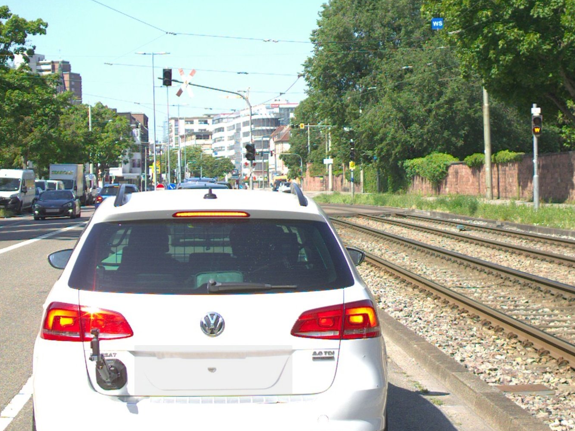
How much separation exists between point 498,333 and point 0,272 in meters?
11.5

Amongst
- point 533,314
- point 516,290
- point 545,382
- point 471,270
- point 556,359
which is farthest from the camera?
point 471,270

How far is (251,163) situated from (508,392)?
55.2 meters

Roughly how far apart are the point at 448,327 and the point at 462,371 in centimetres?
396

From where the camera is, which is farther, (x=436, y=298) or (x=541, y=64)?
(x=541, y=64)

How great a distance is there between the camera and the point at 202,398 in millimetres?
6183

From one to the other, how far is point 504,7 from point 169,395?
50337 mm

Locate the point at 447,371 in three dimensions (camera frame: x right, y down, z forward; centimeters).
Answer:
(120, 116, 1101)

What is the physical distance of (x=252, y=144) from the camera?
212 ft

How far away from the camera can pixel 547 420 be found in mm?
8890

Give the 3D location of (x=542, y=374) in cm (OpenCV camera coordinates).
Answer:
(191, 119, 1108)

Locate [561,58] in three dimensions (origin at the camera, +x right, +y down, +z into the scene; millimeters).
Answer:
(10500, -5977, 56548)

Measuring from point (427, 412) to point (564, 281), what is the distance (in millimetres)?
11366

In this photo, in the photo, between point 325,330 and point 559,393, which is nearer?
point 325,330

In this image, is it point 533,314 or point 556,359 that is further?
point 533,314

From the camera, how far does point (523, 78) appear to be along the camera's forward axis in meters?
55.7

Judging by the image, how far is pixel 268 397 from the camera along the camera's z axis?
6.20 metres

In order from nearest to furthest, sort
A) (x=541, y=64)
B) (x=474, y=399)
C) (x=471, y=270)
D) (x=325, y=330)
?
(x=325, y=330)
(x=474, y=399)
(x=471, y=270)
(x=541, y=64)

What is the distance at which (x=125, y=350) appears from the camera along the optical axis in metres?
6.20

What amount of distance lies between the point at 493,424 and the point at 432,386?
172 centimetres

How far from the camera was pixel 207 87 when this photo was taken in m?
64.7

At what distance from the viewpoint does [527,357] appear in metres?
12.3

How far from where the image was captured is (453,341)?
13081 millimetres
